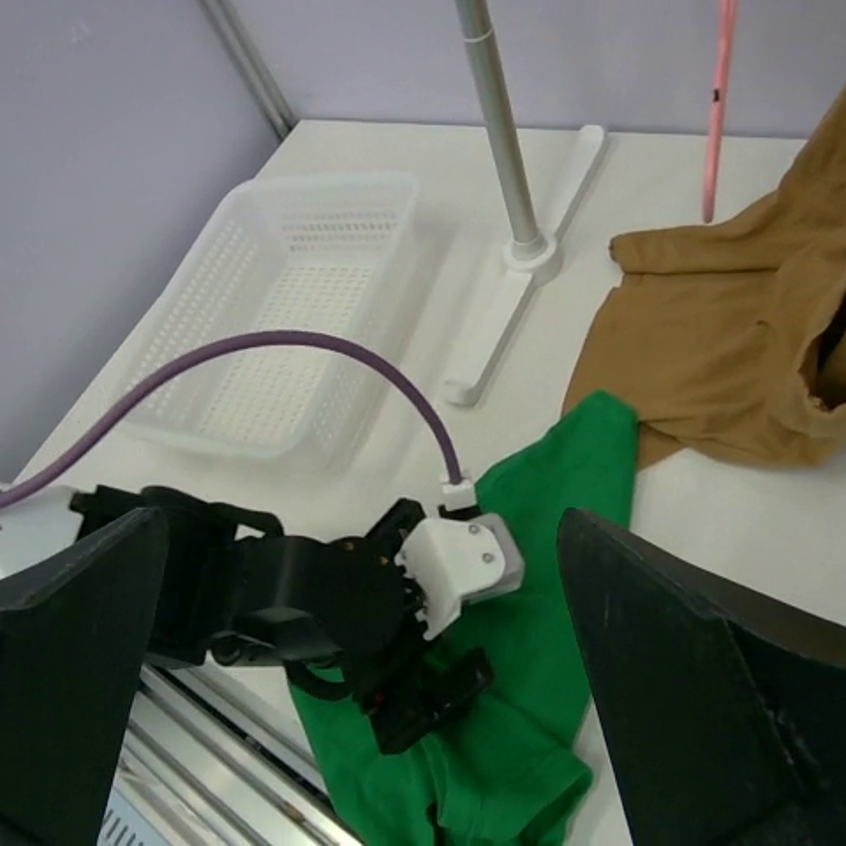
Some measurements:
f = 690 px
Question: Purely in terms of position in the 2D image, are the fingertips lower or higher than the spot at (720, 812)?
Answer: In the 2D image, the fingertips appear higher than the spot at (720, 812).

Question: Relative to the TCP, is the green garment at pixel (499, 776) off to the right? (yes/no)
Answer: Yes

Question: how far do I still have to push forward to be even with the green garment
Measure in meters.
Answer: Along the gripper's pointing direction, the green garment lies ahead of the fingertips by 0.031 metres.

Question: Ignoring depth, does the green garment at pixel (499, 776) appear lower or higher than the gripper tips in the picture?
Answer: In the picture, the green garment at pixel (499, 776) appears lower than the gripper tips.

